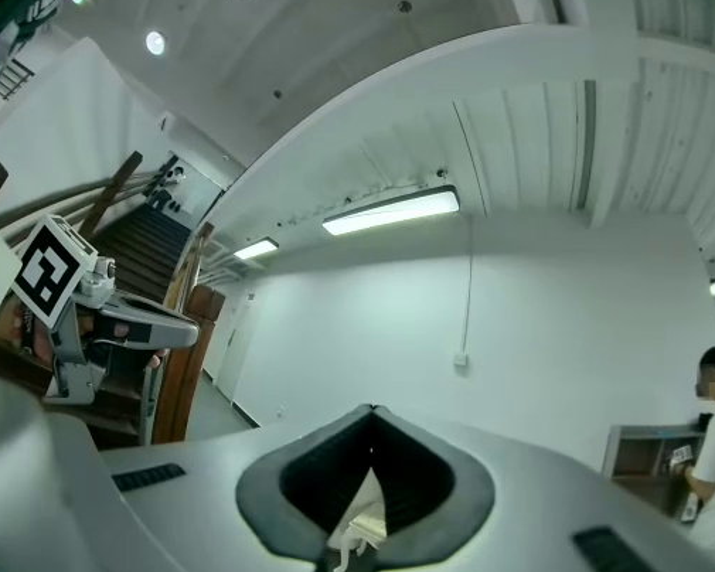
the depth at the spot at pixel [334, 408]?
=> 1.69 meters
The spot at pixel [278, 365] is further than the spot at pixel [402, 128] by how much?
=> 1.17 meters
Give the depth of the spot at pixel [354, 111] relative to the camera.
=> 1.10 meters
Out of the spot at pixel [395, 147] and the spot at pixel [296, 186], which is closer in?
=> the spot at pixel [395, 147]
How far into the scene is the spot at pixel [486, 309], counting from the camera?
=> 1.33 meters
